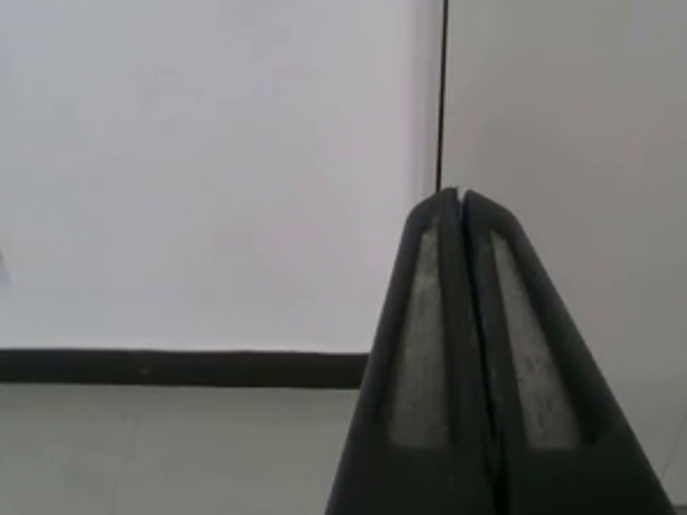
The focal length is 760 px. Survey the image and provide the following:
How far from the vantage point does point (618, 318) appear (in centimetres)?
57.4

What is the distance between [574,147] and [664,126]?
57mm

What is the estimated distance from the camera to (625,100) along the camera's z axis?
0.448m

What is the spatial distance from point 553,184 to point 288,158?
37.2 centimetres

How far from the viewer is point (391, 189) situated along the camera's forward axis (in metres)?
0.816

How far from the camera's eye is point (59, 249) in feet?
2.961

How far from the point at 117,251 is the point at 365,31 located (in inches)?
15.65

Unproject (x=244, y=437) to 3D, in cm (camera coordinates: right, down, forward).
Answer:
(-12.4, 22.6, 97.6)

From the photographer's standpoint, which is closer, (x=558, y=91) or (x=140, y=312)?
(x=558, y=91)

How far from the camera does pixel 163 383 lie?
1.034m

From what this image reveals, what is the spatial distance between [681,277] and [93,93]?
568 millimetres

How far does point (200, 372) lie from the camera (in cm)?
101.8

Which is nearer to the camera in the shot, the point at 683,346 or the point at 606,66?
the point at 606,66

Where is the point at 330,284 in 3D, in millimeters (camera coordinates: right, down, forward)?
(-15, 31, 913)

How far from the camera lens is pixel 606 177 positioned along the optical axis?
485 millimetres

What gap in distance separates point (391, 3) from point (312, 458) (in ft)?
1.808

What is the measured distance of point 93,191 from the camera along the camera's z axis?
84.6cm

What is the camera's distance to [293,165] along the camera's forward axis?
2.644ft

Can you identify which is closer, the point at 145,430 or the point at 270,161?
the point at 270,161

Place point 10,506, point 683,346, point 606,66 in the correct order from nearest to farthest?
point 606,66 < point 683,346 < point 10,506

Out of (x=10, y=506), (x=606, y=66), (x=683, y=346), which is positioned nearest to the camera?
(x=606, y=66)

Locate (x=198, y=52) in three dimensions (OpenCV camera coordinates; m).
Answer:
(-0.137, -0.195, 0.732)

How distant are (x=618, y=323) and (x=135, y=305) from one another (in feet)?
1.967
